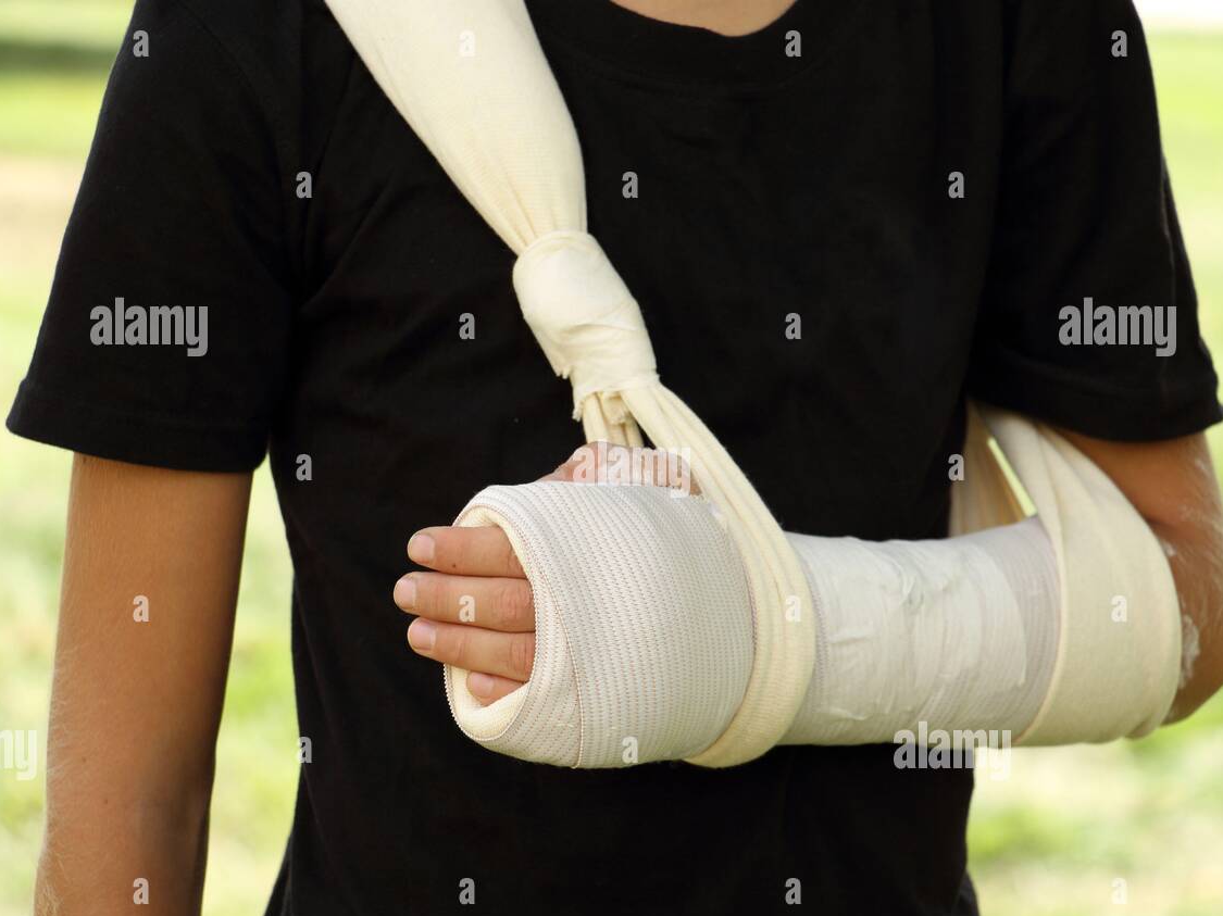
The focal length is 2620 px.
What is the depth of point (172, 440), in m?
0.909
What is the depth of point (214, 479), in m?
0.931
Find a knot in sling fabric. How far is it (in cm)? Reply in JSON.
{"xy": [585, 320], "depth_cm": 90.0}
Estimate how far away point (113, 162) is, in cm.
89.2
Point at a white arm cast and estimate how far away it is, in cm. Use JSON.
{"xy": [871, 640], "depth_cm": 95.0}
